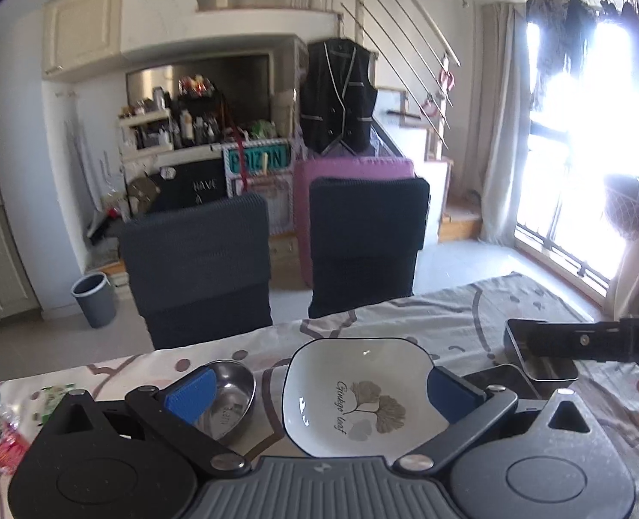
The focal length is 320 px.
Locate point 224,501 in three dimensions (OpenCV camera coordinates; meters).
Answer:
(-0.018, 0.044, 0.044)

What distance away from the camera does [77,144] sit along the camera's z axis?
1.59 meters

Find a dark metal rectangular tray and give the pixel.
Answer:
(541,354)

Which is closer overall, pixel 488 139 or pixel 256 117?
pixel 256 117

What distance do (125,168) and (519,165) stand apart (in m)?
3.01

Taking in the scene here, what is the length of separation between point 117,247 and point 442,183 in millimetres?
2389

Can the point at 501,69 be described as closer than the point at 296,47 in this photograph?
No

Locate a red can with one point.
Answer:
(1,440)

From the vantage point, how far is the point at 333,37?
153.2 cm

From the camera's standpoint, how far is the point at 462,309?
1.754ft

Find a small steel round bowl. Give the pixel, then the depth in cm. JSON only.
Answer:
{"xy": [232, 395], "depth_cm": 36.3}

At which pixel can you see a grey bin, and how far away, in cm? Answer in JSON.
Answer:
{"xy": [94, 296], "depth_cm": 148.6}

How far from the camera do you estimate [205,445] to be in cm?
6.2

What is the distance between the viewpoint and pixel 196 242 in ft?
2.45

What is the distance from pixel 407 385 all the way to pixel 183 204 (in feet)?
5.78

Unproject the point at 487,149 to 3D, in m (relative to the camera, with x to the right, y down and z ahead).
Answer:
(1.535, -1.062, 2.557)

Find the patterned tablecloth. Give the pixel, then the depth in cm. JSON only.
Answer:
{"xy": [459, 320], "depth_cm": 50.7}

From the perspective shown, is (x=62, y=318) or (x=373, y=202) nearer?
(x=373, y=202)

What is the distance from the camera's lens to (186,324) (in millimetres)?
817

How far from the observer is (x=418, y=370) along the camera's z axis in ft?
1.37

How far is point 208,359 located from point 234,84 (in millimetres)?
2069

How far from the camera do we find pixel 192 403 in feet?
0.35
